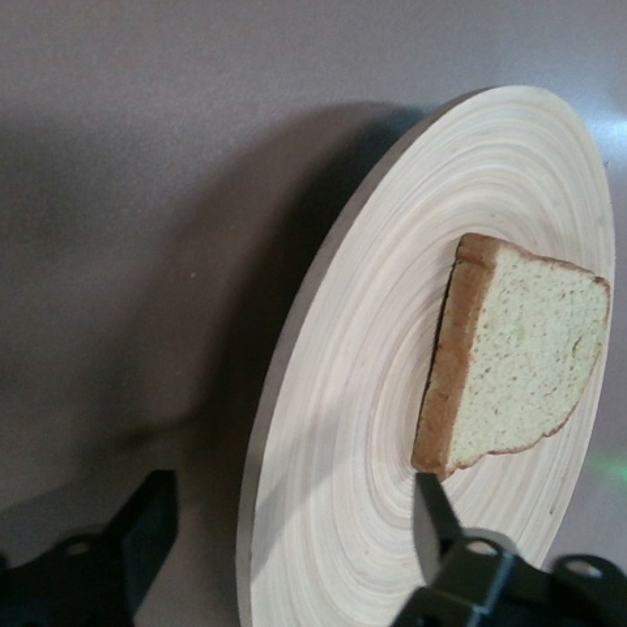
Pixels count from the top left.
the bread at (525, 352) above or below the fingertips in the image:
above
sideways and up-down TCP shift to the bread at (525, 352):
116mm to the right and 36mm up
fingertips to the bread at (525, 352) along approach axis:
107mm
